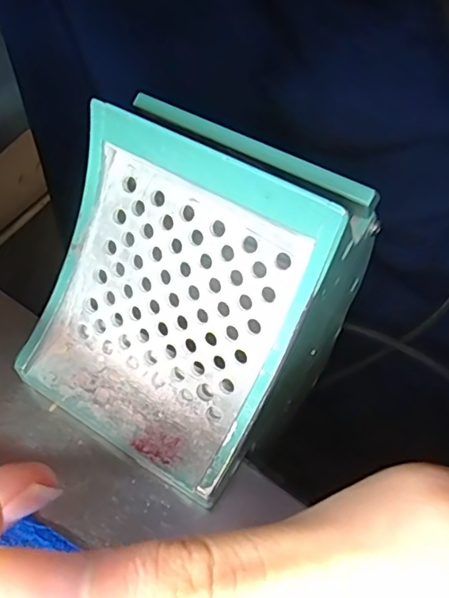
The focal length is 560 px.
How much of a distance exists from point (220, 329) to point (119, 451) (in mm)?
50

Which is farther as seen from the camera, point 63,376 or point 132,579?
point 63,376

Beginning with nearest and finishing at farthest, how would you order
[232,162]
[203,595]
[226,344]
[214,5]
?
1. [203,595]
2. [232,162]
3. [226,344]
4. [214,5]

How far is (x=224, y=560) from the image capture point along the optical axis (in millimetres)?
77

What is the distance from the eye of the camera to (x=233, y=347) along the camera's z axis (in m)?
0.16

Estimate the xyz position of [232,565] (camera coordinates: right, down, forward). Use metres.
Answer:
(0.001, 0.037, 0.076)

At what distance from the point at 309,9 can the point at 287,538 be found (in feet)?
0.64

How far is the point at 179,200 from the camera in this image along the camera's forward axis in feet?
0.50

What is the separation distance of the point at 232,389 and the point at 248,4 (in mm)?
151

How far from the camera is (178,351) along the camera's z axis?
0.535 feet

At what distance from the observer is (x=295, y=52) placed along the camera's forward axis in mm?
223

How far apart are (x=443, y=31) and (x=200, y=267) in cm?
12.4

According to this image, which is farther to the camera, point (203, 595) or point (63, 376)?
point (63, 376)

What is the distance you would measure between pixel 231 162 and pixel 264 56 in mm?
116

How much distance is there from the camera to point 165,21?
0.753ft

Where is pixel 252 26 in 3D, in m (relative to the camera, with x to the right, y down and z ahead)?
(0.011, -0.107, 0.221)

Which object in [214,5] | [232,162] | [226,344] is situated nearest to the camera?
[232,162]

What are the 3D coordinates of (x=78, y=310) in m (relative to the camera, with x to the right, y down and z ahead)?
(-0.046, 0.004, 0.174)

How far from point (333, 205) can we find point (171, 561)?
0.266 feet

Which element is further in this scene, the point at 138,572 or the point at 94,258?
the point at 94,258

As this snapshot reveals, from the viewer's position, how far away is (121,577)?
0.07m

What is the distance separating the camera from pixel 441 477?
0.08 metres

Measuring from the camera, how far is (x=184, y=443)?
0.16 meters
